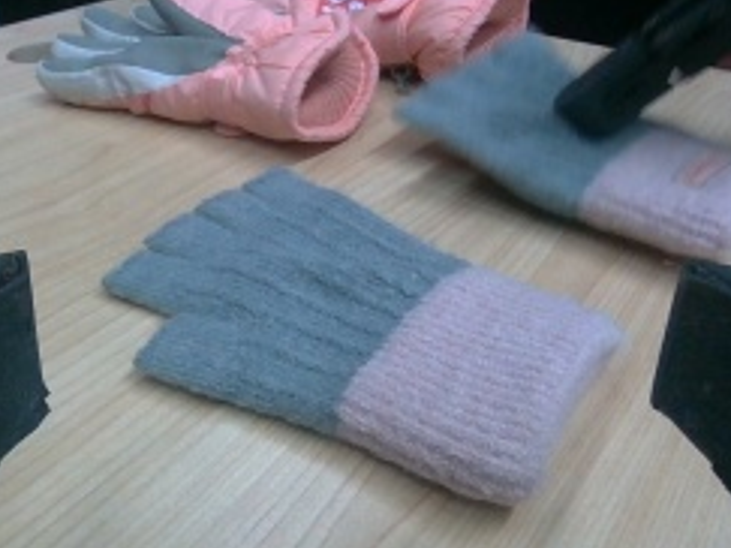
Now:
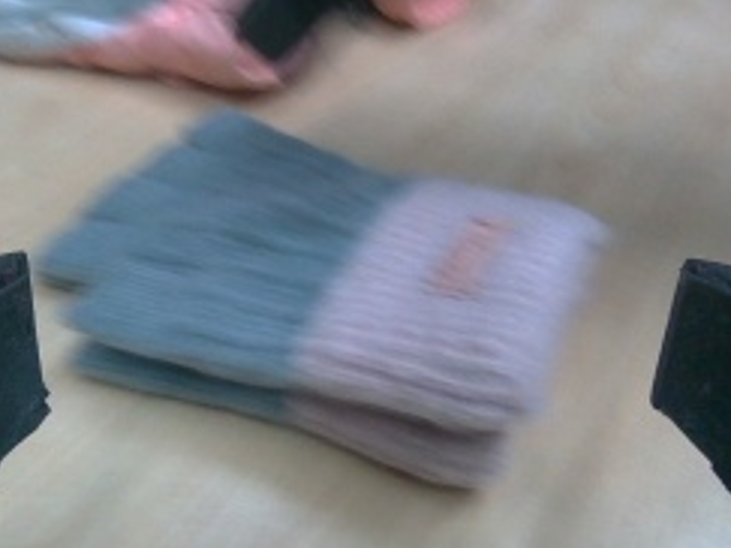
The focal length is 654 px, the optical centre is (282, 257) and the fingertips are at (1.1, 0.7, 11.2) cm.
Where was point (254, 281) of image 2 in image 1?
[303, 334]
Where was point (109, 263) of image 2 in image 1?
[167, 293]
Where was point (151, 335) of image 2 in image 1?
[207, 368]
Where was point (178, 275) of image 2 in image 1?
[231, 315]
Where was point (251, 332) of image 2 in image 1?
[298, 382]
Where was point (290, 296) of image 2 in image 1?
[336, 354]
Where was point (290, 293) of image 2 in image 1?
[336, 351]
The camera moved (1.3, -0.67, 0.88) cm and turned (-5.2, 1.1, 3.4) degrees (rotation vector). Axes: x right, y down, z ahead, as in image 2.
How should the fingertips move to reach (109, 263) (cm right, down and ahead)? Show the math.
Same point in image 1: (167, 293)
Lens distortion: small
Corrected for the turn = (167, 293) rotated by (5.2, -1.1, -3.4) degrees = (155, 241)
Disparity in x = 155 - 109 = 46 px
Pixels from centre = 155 - 282 = -127 px
Depth = (focal length * move right - pixels from centre * move ahead) / disparity = (654 * 1.3 - (-127) * 0.88) / 46 = (850.2 - (-111.76)) / 46 = 961.96 / 46 = 20.9 cm
Right of the camera = (x - centre x) * depth / focal length = (109 - 282) * 20.9 / 654 = -5.5 cm
Down from the camera = (y - centre y) * depth / focal length = (263 - 257) * 20.9 / 654 = 0.2 cm
Offset = (right, down, depth) - fingertips = (-5.5, 0.2, 20.9) - (1.1, 0.7, 11.2) = (-6.6, -0.5, 9.7) cm
Between the fingers? no
